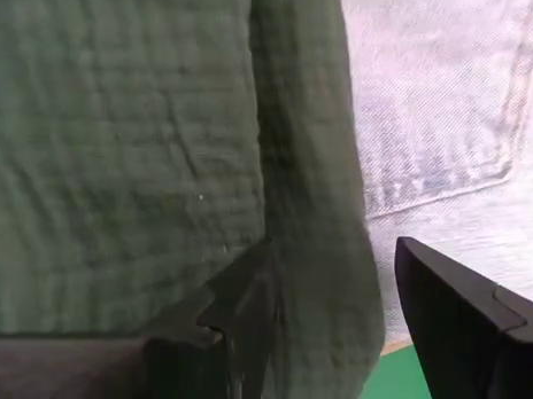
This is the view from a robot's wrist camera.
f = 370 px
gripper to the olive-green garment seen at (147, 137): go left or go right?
From what I can see, left.

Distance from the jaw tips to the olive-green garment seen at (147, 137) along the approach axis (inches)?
Approximately 0.5 in.

